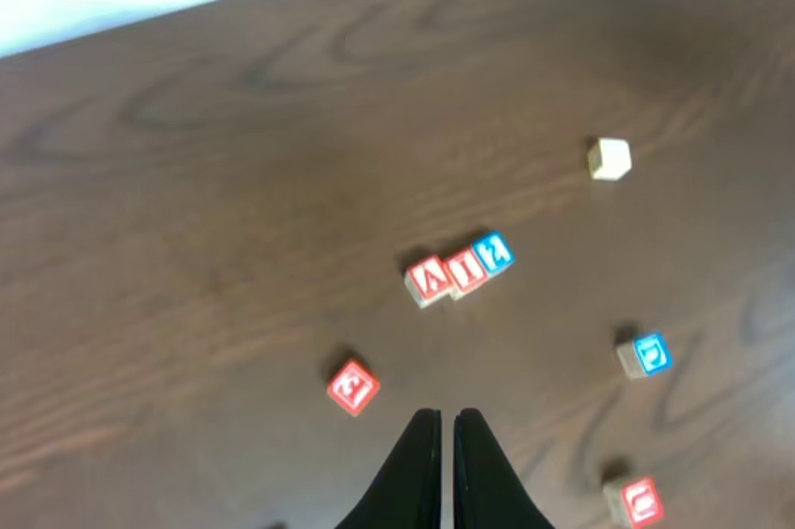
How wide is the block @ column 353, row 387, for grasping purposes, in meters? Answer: 0.032 meters
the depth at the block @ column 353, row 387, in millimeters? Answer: 371 millimeters
